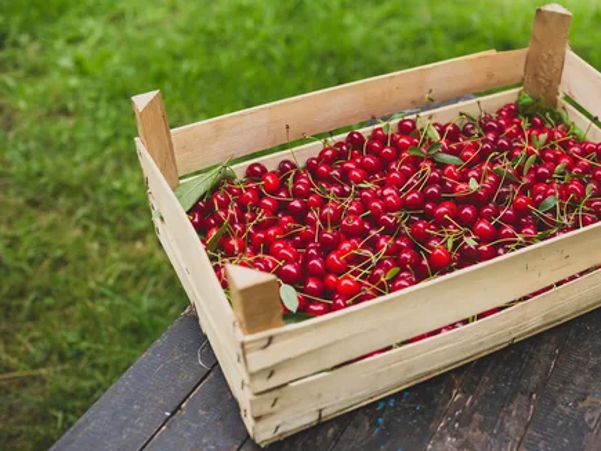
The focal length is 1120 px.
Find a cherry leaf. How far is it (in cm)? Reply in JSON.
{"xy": [201, 186], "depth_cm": 100.5}
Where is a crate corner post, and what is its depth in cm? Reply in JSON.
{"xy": [547, 53], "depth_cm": 117.7}
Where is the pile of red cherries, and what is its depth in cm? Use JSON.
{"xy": [412, 204], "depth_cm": 100.4}
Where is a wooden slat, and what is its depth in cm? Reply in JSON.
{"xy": [460, 288], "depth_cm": 88.0}
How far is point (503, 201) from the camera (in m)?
1.031
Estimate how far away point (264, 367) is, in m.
0.816
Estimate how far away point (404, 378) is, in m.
0.900
